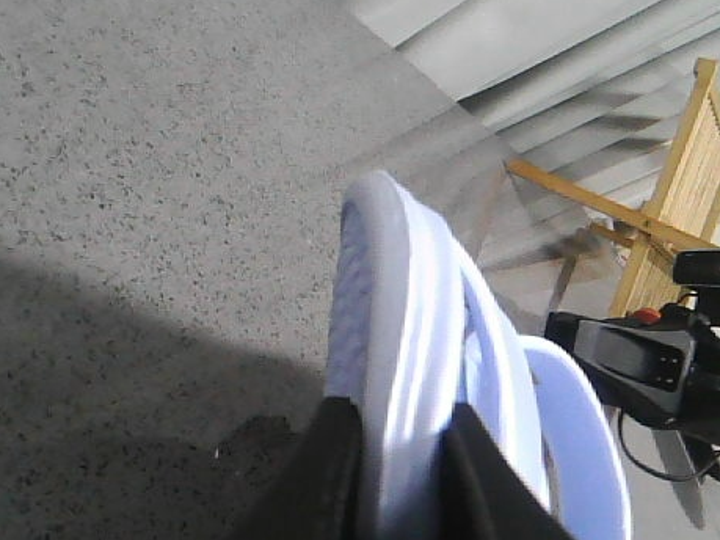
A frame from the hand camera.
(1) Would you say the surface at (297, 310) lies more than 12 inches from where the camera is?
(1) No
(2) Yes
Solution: 2
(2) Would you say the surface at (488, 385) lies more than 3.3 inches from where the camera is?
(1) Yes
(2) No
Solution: 1
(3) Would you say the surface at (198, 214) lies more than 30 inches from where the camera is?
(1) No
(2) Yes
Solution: 1
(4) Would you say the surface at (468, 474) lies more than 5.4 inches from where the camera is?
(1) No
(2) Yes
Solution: 1
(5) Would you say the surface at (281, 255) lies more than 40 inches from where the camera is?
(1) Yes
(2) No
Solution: 2
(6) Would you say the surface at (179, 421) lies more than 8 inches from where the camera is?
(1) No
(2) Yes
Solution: 2
